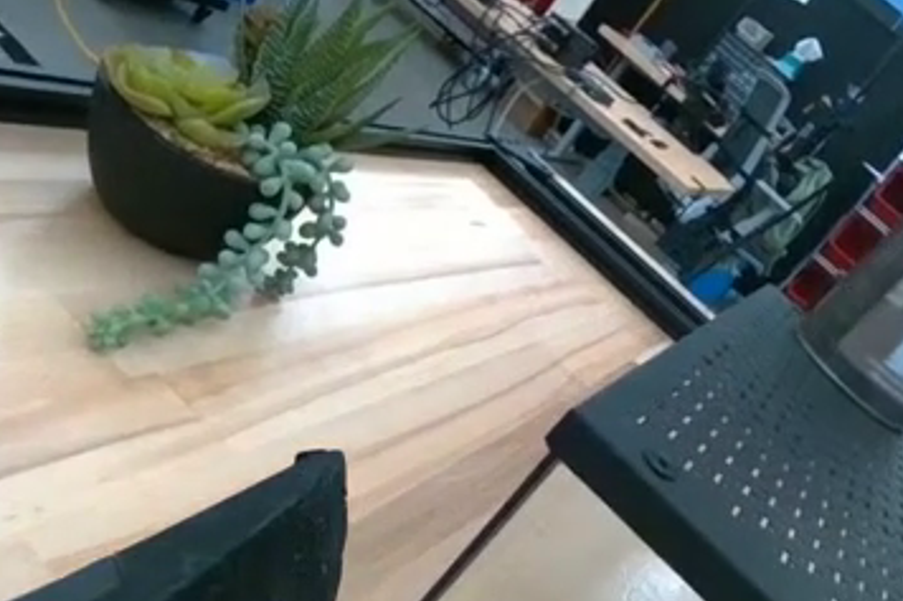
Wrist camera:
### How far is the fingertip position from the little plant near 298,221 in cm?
Distance is 31.0cm.

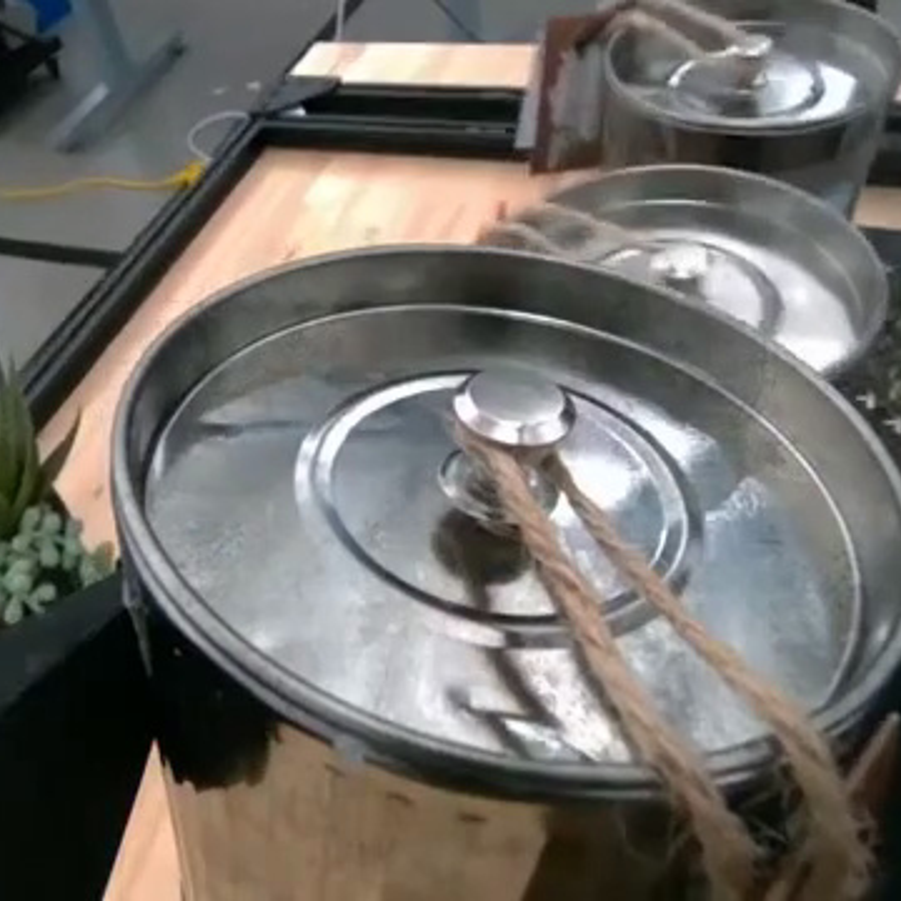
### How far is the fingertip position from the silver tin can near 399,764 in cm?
Distance is 4.6cm.

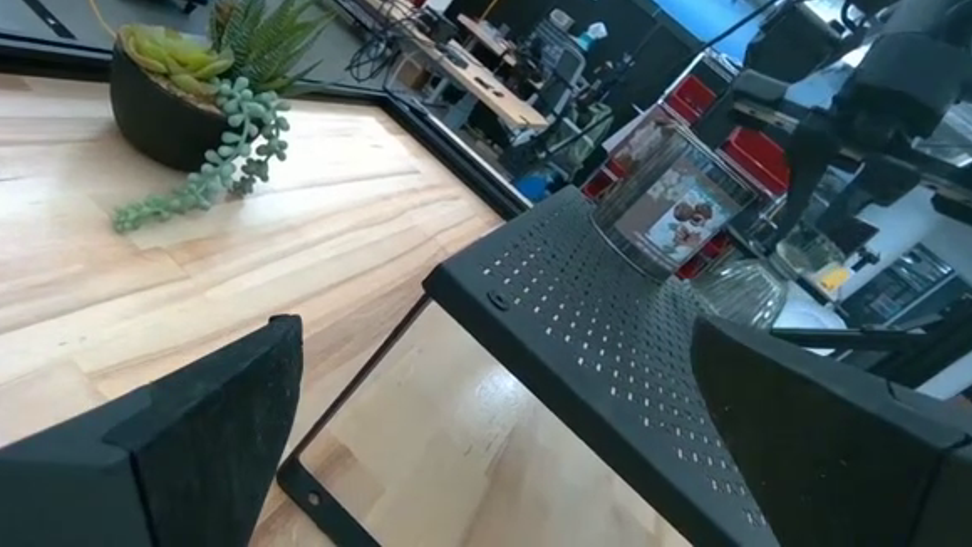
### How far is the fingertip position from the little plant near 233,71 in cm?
Distance is 31.9cm.

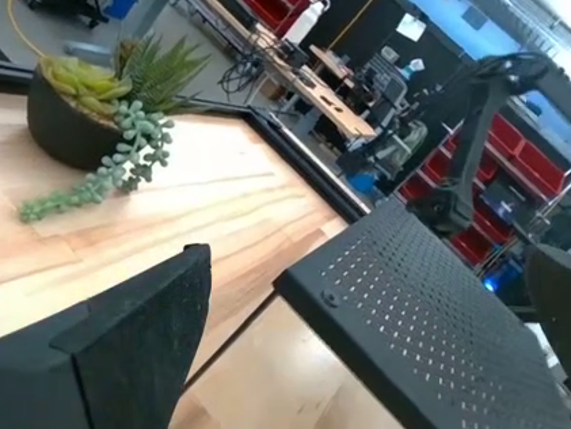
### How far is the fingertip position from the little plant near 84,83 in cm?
Distance is 31.9cm.

